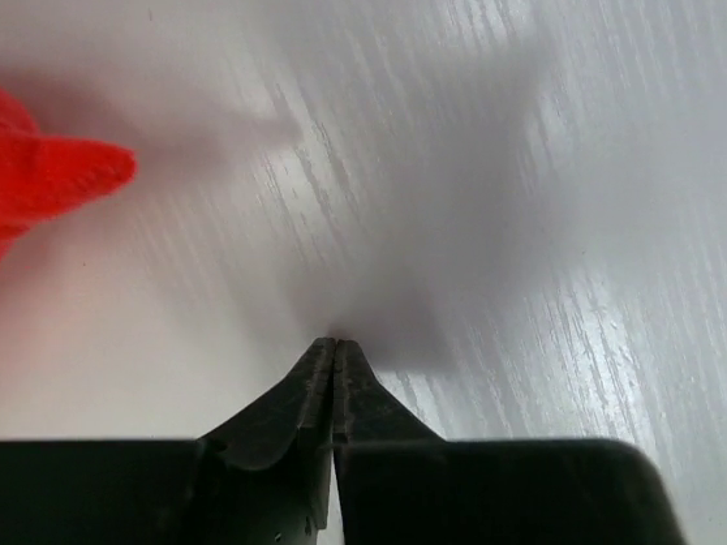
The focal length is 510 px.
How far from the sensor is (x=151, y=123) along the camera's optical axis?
0.452ft

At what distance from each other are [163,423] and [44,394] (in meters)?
0.05

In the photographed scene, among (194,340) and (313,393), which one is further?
(194,340)

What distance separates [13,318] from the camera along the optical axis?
167 millimetres

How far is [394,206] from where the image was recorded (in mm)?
132

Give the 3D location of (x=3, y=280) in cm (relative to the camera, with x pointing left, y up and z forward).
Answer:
(11.8, -0.3, 16.3)

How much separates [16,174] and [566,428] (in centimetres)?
14.8

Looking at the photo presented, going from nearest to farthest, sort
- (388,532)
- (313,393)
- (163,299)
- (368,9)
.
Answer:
1. (388,532)
2. (313,393)
3. (368,9)
4. (163,299)

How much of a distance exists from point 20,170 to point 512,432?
0.14m

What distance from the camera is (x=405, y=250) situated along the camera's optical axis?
0.14 metres

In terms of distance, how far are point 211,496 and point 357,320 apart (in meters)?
0.11

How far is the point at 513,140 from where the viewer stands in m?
0.12

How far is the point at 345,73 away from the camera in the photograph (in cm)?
12.5

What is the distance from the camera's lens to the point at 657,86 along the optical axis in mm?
113

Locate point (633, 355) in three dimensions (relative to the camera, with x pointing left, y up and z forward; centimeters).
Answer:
(-7.1, -2.2, 13.2)

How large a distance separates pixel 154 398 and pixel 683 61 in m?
0.17

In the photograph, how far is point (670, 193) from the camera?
11.9 centimetres

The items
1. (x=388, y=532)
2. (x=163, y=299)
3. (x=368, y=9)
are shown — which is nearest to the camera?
(x=388, y=532)

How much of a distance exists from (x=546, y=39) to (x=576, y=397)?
0.09 meters

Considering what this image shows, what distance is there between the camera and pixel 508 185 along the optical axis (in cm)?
12.6

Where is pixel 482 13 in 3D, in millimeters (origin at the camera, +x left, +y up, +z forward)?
(-27, 57, 116)

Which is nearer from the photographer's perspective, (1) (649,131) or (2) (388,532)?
(2) (388,532)

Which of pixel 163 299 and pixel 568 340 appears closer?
pixel 568 340
